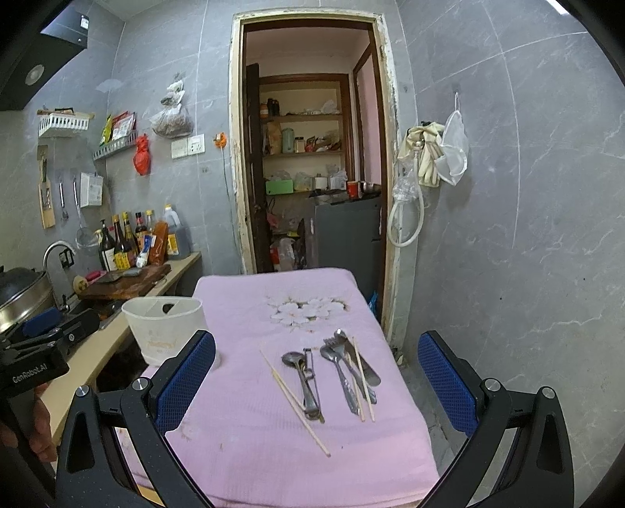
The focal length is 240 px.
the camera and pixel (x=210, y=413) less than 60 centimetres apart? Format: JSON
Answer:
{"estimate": true}
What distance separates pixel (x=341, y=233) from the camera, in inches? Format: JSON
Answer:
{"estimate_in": 57.9}
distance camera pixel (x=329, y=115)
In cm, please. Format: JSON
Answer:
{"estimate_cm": 198.2}
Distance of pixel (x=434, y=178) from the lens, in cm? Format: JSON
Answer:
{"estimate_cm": 81.8}
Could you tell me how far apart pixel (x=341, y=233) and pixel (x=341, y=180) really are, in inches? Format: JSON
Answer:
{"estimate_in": 35.4}
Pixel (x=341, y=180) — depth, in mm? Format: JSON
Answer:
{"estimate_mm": 2141}
